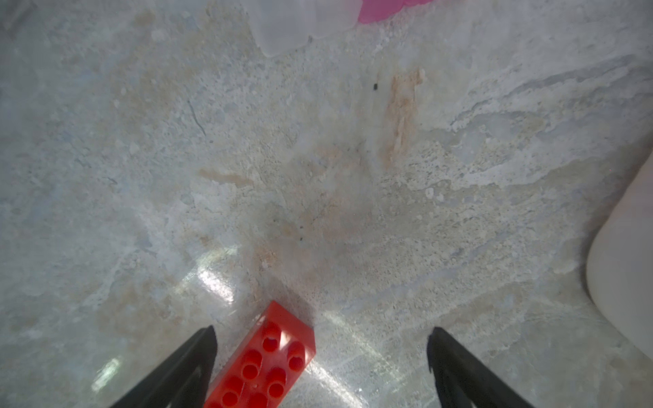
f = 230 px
- hand move to the white glare @ (107,371) (cm; use signs: + is right and down and forward): -11.9, +4.6, +1.6
